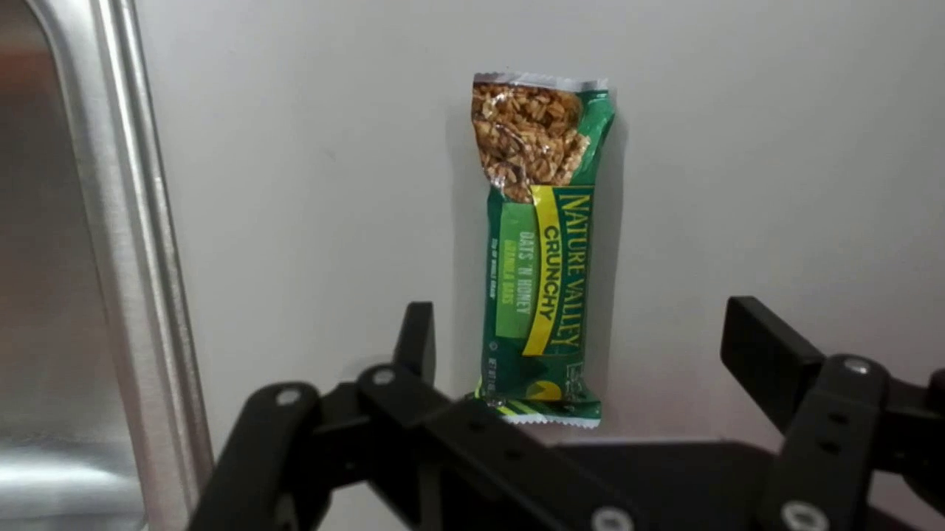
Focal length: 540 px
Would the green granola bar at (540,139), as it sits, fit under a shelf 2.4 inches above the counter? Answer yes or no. yes
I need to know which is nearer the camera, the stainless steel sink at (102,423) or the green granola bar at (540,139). The green granola bar is in front.
